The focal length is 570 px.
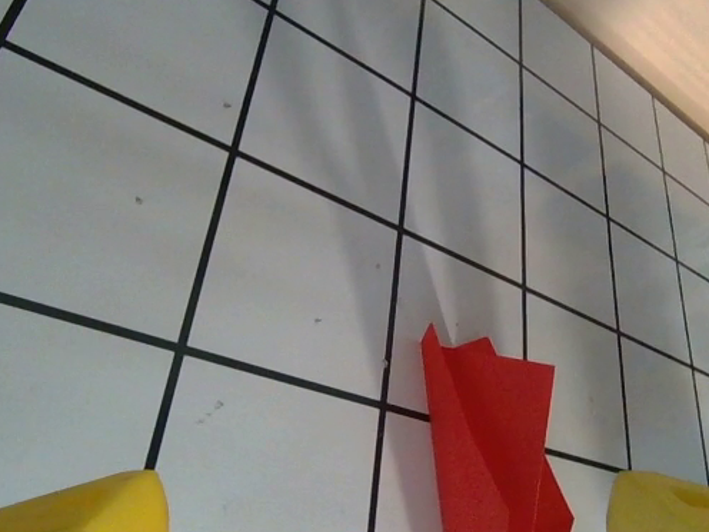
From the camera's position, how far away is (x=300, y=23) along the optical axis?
33.0 centimetres

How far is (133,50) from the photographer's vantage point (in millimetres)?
263

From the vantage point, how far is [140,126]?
0.827 feet

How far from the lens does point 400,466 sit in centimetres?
26.3

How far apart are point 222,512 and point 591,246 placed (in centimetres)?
32.7

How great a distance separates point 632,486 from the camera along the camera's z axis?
0.084m

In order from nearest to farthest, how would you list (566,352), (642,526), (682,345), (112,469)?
1. (642,526)
2. (112,469)
3. (566,352)
4. (682,345)

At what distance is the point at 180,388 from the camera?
0.221 metres

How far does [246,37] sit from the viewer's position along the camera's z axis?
30.3cm

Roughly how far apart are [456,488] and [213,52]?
0.243 metres

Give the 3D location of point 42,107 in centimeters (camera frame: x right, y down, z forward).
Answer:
(-12.4, -6.3, 23.1)

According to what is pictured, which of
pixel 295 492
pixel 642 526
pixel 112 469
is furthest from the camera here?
pixel 295 492

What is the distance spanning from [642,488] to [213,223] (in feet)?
0.689

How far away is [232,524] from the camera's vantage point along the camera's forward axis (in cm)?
21.3

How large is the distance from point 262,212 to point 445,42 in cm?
21.7

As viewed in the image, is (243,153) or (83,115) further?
(243,153)

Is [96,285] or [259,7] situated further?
[259,7]

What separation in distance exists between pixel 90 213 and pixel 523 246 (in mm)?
262

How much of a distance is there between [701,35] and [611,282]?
0.311m

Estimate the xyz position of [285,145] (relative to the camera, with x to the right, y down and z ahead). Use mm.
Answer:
(-35, -61, 293)

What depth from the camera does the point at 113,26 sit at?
0.861 feet

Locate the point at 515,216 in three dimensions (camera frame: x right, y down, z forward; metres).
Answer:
(0.109, -0.033, 0.379)
